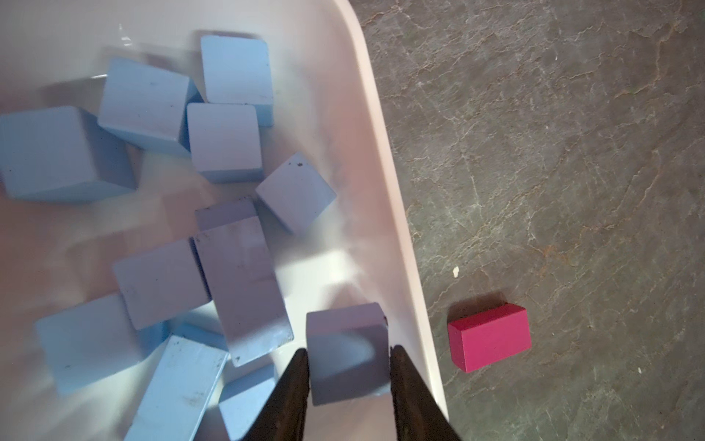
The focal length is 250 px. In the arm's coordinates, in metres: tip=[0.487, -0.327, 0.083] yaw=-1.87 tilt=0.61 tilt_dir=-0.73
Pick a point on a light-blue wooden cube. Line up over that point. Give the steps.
Light-blue wooden cube: pixel (343, 329)
Going straight down, the gripper lands at: (349, 358)
Error right in the picture ≈ -0.004 m
Error up in the picture ≈ 0.013 m
Picture right, in the arm's axes = (cos(yaw), sin(yaw)) = (cos(-1.87), sin(-1.87)) = (-0.295, -0.956)
Picture up, in the arm's axes = (-sin(yaw), cos(yaw)) = (0.956, -0.295)
Move = error right · picture right + error up · picture up = -0.004 · (-0.295, -0.956) + 0.013 · (0.956, -0.295) = (0.014, 0.000) m
Target = tip + move = (0.487, -0.327) + (0.014, 0.000) = (0.501, -0.327) m
Distance to move = √(0.014² + 0.000²) = 0.014 m
Lined up already (within 0.02 m)? 0.014 < 0.02, so yes
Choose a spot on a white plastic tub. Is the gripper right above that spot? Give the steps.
White plastic tub: pixel (381, 152)
Going straight down, the gripper lands at: (349, 358)
Error right in the picture ≈ 0.013 m
Error up in the picture ≈ 0.076 m
Picture right, in the arm's axes = (cos(yaw), sin(yaw)) = (cos(-1.87), sin(-1.87)) = (-0.295, -0.956)
Picture up, in the arm's axes = (-sin(yaw), cos(yaw)) = (0.956, -0.295)
Move = error right · picture right + error up · picture up = 0.013 · (-0.295, -0.956) + 0.076 · (0.956, -0.295) = (0.069, -0.035) m
Target = tip + move = (0.487, -0.327) + (0.069, -0.035) = (0.556, -0.362) m
Distance to move = √(0.069² + (-0.035)²) = 0.077 m
Lined up (within 0.02 m)? 0.077 ≥ 0.02, so no
